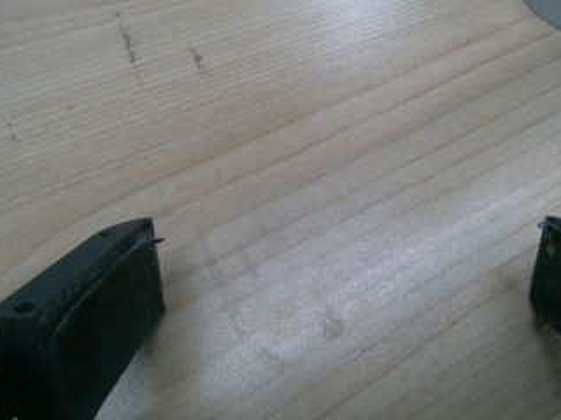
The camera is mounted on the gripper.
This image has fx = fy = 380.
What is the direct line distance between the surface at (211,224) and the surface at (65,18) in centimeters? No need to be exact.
11

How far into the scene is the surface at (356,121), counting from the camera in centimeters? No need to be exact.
12

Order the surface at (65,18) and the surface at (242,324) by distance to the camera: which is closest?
surface at (242,324)

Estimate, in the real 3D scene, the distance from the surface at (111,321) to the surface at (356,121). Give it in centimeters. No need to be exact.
9

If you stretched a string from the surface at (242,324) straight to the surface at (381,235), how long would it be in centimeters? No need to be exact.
4

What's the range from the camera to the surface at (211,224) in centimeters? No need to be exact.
11

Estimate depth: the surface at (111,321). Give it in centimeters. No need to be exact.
7

